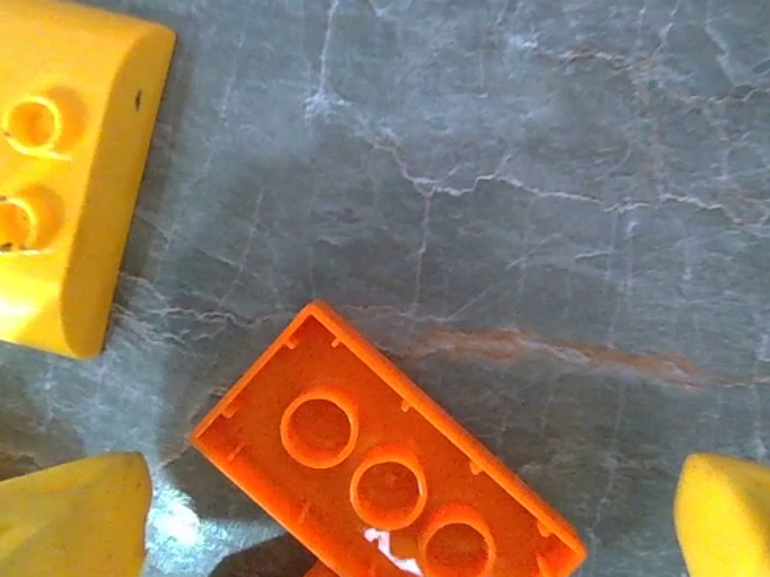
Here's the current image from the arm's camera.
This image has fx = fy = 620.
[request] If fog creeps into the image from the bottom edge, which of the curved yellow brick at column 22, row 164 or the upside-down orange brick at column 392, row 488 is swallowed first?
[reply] The upside-down orange brick.
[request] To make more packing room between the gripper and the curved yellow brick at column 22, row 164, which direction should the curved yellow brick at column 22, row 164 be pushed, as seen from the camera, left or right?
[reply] Left.
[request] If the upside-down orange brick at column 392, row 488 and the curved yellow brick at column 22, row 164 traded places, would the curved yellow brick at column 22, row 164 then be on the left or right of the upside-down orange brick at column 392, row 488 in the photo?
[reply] Right.
